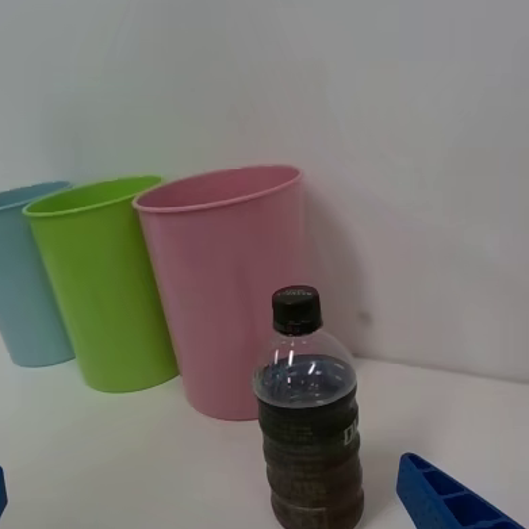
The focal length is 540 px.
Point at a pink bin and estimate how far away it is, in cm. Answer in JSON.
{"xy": [229, 288], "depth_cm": 47.4}
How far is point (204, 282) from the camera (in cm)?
47.5
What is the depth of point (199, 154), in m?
0.621
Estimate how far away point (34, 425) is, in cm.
59.8
